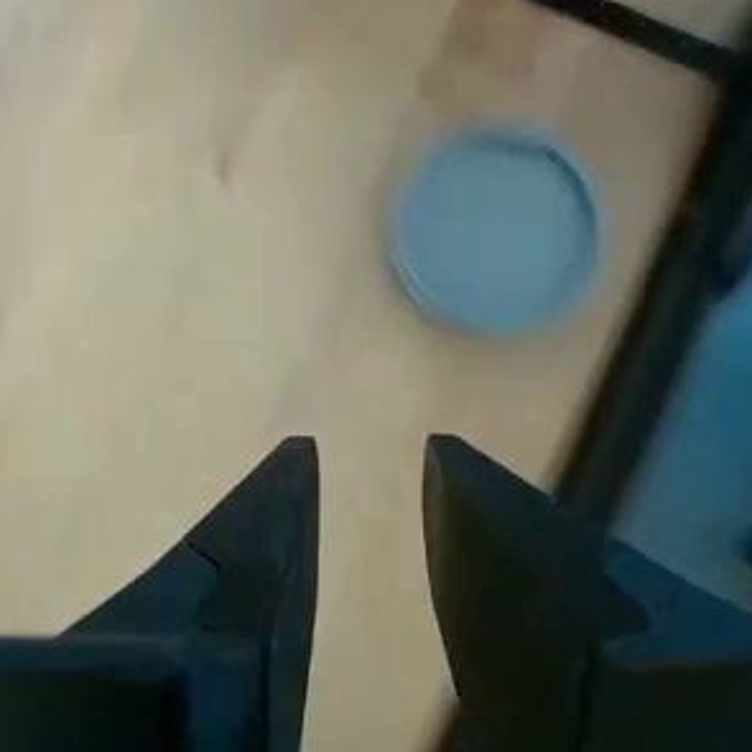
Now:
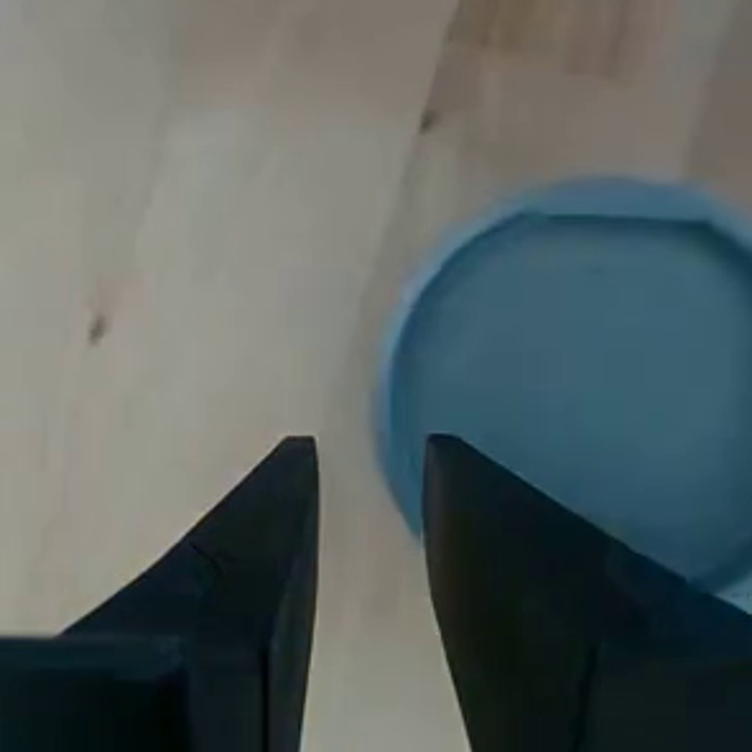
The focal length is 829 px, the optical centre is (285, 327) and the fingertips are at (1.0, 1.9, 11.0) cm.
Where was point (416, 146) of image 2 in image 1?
[415, 102]
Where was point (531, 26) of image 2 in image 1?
[481, 50]
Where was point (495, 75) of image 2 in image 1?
[460, 72]
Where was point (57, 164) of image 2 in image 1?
[205, 75]
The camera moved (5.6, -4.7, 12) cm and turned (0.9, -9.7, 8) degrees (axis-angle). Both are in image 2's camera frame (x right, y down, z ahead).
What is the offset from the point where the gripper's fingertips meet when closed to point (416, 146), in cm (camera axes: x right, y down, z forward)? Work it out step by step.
Match in image 1: (415, 102)
Lens distortion: small
Without the rotation = (415, 102) rotated by (-0.9, 9.7, -8) degrees = (529, 81)
Disparity in x = 529 - 416 = 113 px
Pixels from centre = 529 - 285 = 244 px
Depth = (focal length * move right - pixels from centre * move ahead) / disparity = (829 * 5.6 - 244 * 12) / 113 = (4642.4 - 2928) / 113 = 1714.4 / 113 = 15.2 cm
Right of the camera = (x - centre x) * depth / focal length = (416 - 285) * 15.2 / 829 = 2.4 cm
Down from the camera = (y - centre y) * depth / focal length = (146 - 327) * 15.2 / 829 = -3.3 cm
Offset = (right, down, depth) - fingertips = (2.4, -3.3, 15.2) - (1.0, 1.9, 11.0) = (1.4, -5.2, 4.2) cm
Would the fingertips close on that exact spot? no
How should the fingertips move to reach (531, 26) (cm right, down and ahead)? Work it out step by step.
Match in image 1: (481, 50)
Lens distortion: small
Without the rotation = (481, 50) rotated by (-0.9, 9.7, -8) degrees = (592, 15)
Disparity in x = 592 - 531 = 61 px
Pixels from centre = 592 - 285 = 307 px
Depth = (focal length * move right - pixels from centre * move ahead) / disparity = (829 * 5.6 - 307 * 12) / 61 = (4642.4 - 3684) / 61 = 958.4 / 61 = 15.7 cm
Right of the camera = (x - centre x) * depth / focal length = (531 - 285) * 15.7 / 829 = 4.7 cm
Down from the camera = (y - centre y) * depth / focal length = (26 - 327) * 15.7 / 829 = -5.7 cm
Offset = (right, down, depth) - fingertips = (4.7, -5.7, 15.7) - (1.0, 1.9, 11.0) = (3.7, -7.6, 4.7) cm
Would the fingertips close on that exact spot? no
